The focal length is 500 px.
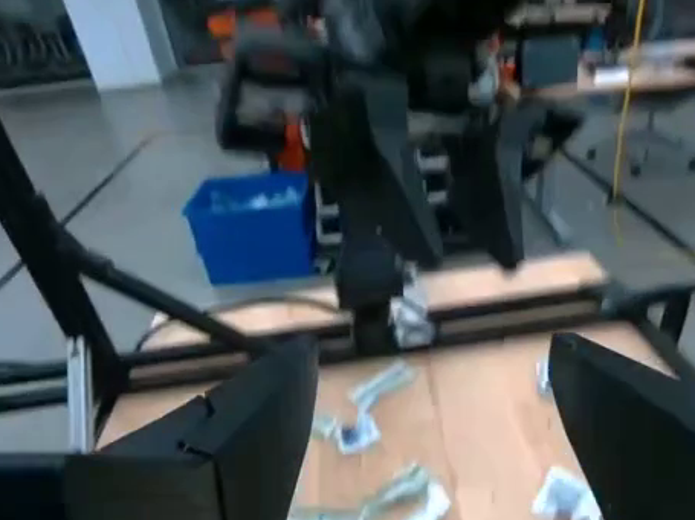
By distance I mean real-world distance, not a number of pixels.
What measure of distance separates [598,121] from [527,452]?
4191mm

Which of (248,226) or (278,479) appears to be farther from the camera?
(248,226)

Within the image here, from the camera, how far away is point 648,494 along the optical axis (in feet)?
0.225

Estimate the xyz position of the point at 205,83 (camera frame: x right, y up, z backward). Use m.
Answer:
(-1.707, 2.148, -6.139)

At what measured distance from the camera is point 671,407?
0.065m

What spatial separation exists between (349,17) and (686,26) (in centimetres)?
407.0

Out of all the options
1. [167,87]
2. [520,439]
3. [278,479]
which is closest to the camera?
[278,479]

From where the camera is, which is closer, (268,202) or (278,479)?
(278,479)

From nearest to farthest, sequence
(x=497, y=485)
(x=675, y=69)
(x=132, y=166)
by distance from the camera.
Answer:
(x=497, y=485), (x=675, y=69), (x=132, y=166)

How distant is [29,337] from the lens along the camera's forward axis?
2.277 meters

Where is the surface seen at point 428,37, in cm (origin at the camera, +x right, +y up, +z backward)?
(3.8, 10.3, -22.7)

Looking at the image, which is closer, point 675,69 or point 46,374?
point 46,374

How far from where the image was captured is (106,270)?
23.38 inches

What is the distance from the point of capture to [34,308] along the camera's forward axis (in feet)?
8.159

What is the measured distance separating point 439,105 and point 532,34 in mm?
2179

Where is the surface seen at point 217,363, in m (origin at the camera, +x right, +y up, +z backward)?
(-0.182, -0.147, -0.708)

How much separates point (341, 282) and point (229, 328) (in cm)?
16.6

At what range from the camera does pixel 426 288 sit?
0.804m

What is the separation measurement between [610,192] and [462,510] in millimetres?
2976

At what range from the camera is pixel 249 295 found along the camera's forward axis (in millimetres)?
2390

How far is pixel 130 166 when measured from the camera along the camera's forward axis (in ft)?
13.718

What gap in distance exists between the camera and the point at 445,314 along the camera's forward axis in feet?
2.383

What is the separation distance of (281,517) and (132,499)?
1.80 inches
